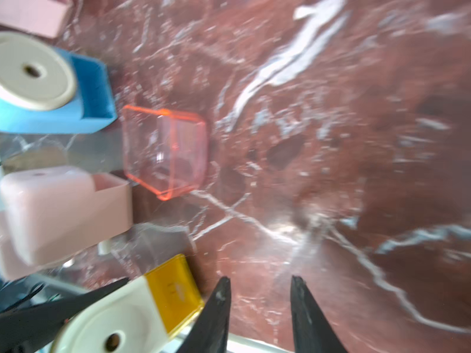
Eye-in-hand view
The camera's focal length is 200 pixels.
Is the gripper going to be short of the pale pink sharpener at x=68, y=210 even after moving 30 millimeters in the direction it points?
yes
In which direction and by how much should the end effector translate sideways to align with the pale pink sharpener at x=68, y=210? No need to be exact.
16 centimeters to the left, roughly.
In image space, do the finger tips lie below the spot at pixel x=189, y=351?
No.
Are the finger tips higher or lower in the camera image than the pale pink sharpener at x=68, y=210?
In the camera image, the finger tips appear lower than the pale pink sharpener at x=68, y=210.
